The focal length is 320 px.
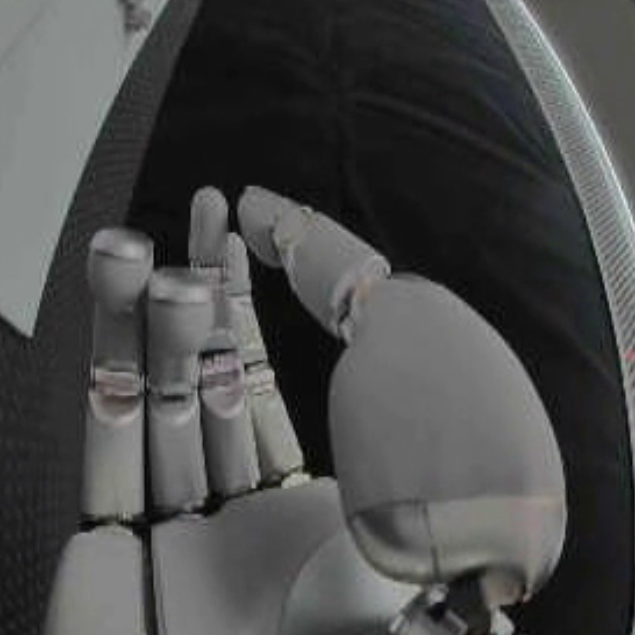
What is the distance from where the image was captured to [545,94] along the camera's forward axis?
5.065 feet

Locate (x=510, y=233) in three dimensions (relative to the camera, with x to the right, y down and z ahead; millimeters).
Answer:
(755, -254, 1069)

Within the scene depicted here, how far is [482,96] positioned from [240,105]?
1.25 meters

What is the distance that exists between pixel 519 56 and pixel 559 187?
41.98 inches

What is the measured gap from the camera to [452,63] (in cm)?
134.3

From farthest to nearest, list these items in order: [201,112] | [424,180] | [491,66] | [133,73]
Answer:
1. [491,66]
2. [424,180]
3. [201,112]
4. [133,73]

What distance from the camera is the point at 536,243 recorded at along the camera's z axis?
3.641ft

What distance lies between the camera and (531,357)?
36.82 inches

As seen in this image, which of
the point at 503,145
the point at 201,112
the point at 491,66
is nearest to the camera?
the point at 201,112

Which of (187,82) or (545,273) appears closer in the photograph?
(187,82)

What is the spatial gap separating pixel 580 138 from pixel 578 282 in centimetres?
81.0

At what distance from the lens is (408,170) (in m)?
0.99

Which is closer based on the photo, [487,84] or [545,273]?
[545,273]

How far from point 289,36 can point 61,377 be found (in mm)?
1255

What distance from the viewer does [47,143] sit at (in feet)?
0.46

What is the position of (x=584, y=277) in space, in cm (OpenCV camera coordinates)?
(128.7, -13.7, 118.1)

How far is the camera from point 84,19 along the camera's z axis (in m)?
0.14

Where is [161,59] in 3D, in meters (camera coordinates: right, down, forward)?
(-0.210, -0.278, 0.332)

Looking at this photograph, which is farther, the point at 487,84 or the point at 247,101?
the point at 487,84

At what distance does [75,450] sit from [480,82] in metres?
1.95

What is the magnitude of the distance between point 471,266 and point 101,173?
3.320ft

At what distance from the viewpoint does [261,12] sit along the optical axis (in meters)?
1.04

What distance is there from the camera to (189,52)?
87.9 cm
